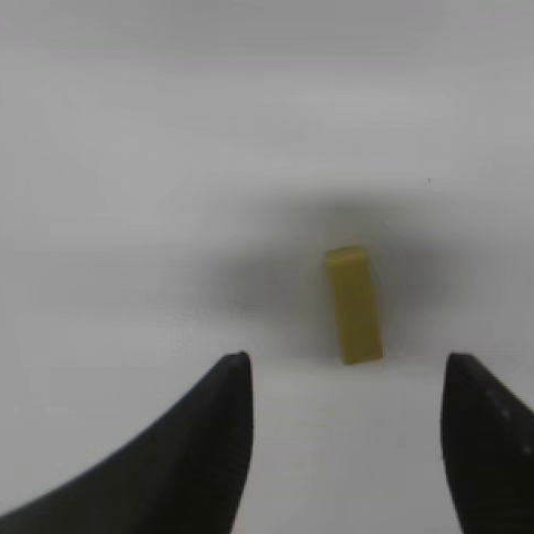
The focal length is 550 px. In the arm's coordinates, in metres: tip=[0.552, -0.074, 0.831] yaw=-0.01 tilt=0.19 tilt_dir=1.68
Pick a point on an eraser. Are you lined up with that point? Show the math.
Eraser: pixel (354, 304)
Spot straight below the gripper: (348, 339)
Error right in the picture ≈ 0.002 m
Error up in the picture ≈ 0.010 m
Picture right, in the arm's axes = (cos(yaw), sin(yaw)) = (cos(-0.01), sin(-0.01)) = (1.000, -0.010)
Picture up, in the arm's axes = (-sin(yaw), cos(yaw)) = (0.010, 1.000)
Move = error right × picture right + error up × picture up = 0.002 × (1.000, -0.010) + 0.010 × (0.010, 1.000) = (0.002, 0.010) m
Target = tip + move = (0.552, -0.074) + (0.002, 0.010) = (0.554, -0.064) m
Length of the move = √(0.002² + 0.010²) = 0.010 m
Lined up (within 0.02 m)? 0.010 < 0.02, so yes
